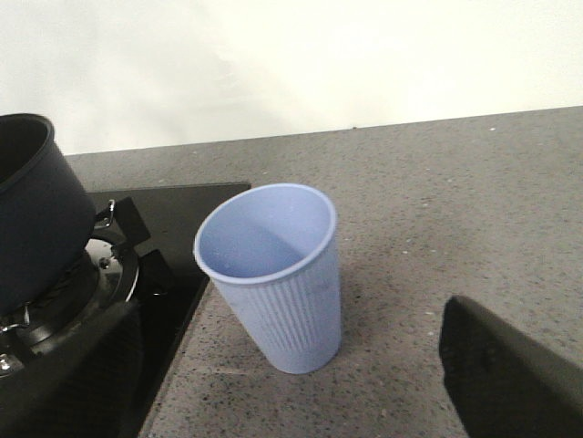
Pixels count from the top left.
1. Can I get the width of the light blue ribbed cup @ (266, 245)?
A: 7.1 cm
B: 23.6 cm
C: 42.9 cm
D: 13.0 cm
A
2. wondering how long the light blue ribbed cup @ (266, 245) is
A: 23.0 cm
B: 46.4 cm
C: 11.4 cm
C
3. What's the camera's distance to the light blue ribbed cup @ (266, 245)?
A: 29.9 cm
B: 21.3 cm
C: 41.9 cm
A
